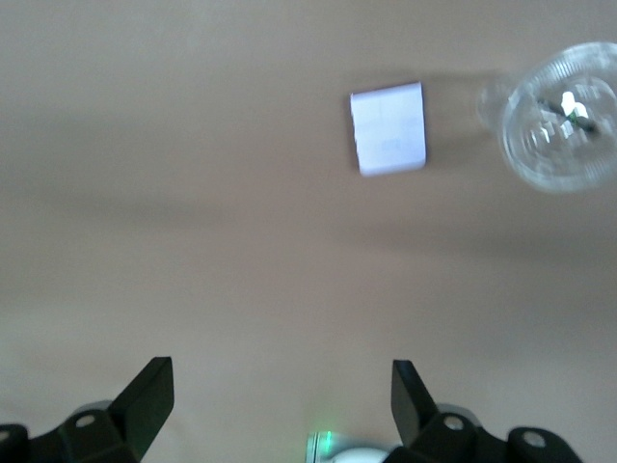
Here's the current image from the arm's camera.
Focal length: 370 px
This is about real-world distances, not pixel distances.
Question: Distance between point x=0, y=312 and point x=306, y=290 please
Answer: about 0.498 m

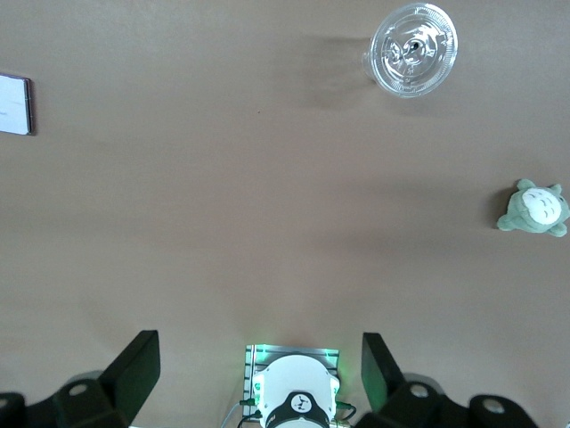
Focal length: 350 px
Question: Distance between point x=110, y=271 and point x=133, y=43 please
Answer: about 0.400 m

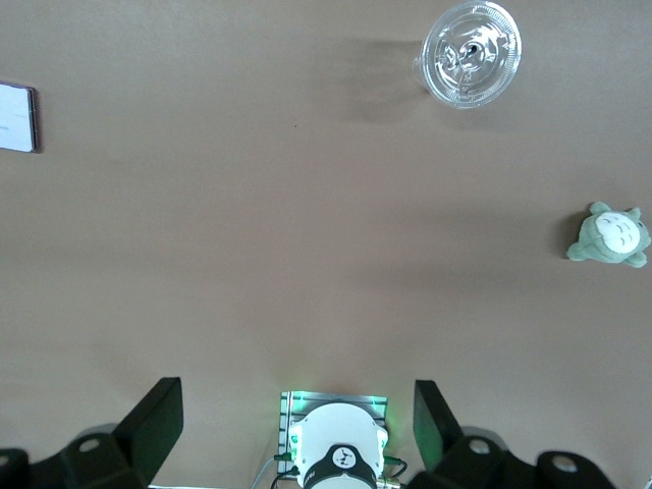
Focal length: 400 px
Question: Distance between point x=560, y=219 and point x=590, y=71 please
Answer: about 0.208 m

